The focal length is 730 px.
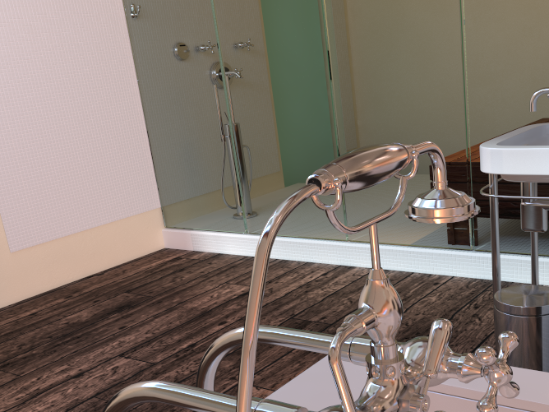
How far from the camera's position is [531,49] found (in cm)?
300

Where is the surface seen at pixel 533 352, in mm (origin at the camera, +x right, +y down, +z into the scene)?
(817, 460, 2235)

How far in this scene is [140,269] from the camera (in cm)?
419

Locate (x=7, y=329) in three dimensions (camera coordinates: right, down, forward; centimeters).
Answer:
(-124, 57, 341)

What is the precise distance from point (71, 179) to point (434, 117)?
1.99 meters

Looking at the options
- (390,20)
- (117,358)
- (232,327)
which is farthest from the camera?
(390,20)

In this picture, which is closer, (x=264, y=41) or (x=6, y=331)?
(x=6, y=331)

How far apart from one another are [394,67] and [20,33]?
1.90 meters

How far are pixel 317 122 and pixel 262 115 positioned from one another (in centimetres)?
35

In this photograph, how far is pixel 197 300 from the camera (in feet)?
11.5

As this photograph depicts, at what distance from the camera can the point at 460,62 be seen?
10.5 feet

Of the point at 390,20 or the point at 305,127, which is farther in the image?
the point at 305,127

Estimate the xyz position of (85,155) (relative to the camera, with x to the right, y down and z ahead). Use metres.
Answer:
(-1.05, -0.28, 4.13)

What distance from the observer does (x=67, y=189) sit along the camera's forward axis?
13.2ft

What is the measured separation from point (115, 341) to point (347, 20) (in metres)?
1.81

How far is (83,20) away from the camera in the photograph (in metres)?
4.12

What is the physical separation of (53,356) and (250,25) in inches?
75.6

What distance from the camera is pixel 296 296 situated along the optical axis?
11.2ft

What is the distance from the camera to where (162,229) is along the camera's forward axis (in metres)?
4.61

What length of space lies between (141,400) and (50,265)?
344 centimetres

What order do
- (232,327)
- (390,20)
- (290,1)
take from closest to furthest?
(232,327) < (390,20) < (290,1)

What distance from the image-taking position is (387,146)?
588 mm

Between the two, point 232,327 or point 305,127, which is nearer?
point 232,327
